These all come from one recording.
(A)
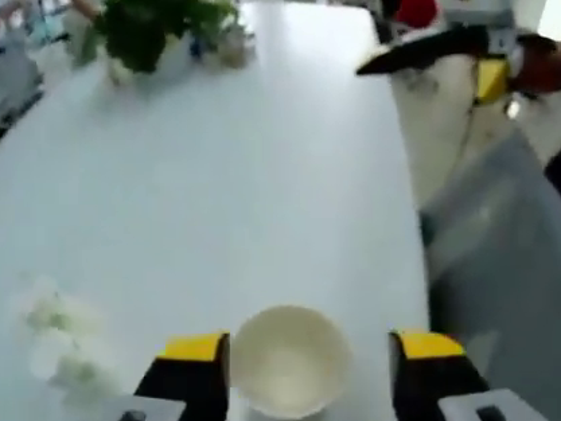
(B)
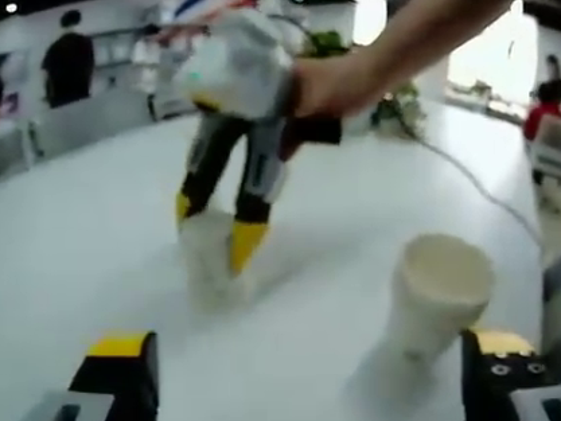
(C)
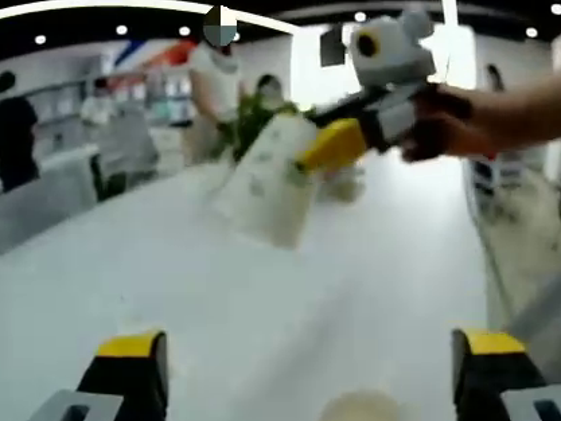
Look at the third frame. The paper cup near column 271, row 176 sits 7.7 in from the camera.
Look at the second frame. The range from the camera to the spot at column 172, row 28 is 163.8 in.
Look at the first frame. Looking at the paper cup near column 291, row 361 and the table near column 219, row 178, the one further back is the table.
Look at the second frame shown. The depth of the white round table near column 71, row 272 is 12.1 in.
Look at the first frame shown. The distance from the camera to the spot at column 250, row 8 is 53.3 in.
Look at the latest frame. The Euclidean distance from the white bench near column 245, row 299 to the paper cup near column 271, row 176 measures 13.0 in.
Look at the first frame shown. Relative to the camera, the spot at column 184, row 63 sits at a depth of 25.8 in.
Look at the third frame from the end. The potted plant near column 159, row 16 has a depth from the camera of 19.1 in.
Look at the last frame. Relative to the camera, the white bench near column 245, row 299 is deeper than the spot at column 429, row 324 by 3.8 in.
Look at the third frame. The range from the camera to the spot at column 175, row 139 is 111.2 in.
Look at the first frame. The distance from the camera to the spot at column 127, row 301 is 11.2 in.
